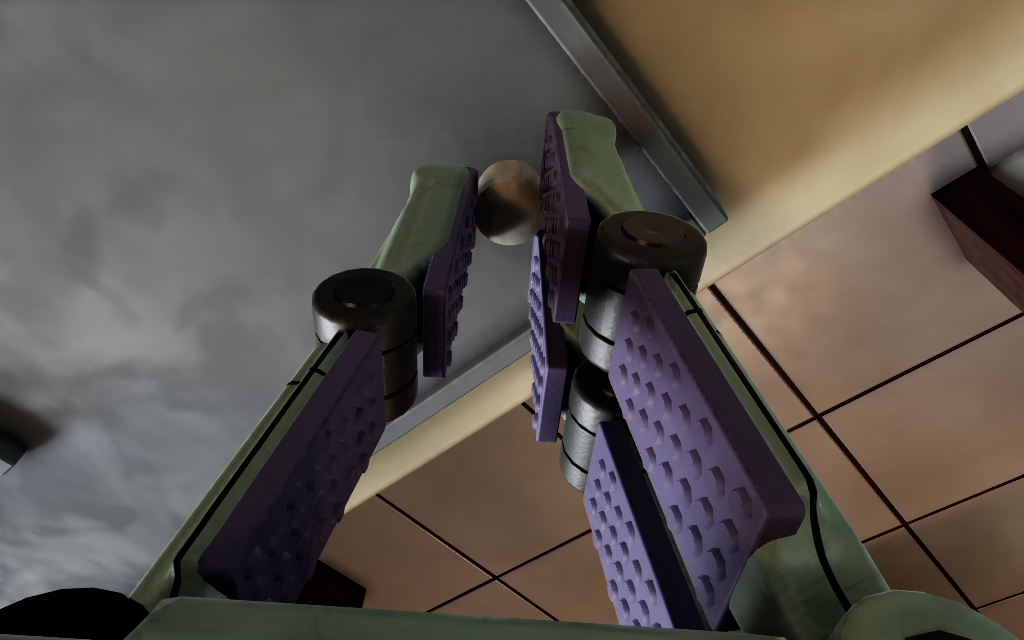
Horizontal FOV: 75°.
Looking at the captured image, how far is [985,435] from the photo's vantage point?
50.42 inches

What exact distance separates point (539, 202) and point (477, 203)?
0.013 meters

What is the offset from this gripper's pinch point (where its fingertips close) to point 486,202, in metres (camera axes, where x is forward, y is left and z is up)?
(0.009, 0.004, 0.010)

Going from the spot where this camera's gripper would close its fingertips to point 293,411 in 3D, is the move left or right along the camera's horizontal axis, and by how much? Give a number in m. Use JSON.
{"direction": "left", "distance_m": 0.023}

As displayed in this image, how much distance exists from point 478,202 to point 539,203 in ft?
0.042

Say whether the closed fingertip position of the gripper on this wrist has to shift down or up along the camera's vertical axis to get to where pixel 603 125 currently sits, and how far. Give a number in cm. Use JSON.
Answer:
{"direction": "up", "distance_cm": 2.2}

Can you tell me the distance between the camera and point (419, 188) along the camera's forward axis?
0.128m

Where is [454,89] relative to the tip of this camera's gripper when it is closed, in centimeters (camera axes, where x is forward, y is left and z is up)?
(1.5, 1.1, 3.6)

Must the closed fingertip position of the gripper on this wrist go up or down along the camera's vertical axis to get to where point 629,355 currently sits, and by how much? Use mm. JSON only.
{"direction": "down", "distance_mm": 19}

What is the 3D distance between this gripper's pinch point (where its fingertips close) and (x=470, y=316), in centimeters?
5.2

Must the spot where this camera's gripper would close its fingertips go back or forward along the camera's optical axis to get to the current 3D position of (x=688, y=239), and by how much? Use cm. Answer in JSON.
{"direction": "back", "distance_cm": 4.2}

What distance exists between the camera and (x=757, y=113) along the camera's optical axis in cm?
15.4

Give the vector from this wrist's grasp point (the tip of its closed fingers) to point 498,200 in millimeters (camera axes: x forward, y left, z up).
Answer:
(8, 1, 11)

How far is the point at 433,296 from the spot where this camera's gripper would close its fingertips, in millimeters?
33

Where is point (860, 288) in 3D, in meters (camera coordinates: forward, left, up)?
(1.099, -0.576, 0.052)

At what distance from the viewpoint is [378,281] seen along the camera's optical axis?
9.7 cm

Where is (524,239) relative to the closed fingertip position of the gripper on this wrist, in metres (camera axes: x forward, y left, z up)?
(0.015, -0.004, 0.003)

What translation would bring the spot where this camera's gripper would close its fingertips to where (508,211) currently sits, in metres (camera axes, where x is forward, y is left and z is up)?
(0.010, -0.001, 0.009)

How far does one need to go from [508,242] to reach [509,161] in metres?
0.018

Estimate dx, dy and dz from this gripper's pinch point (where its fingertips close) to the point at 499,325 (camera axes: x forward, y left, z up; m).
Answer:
(0.051, 0.002, -0.016)
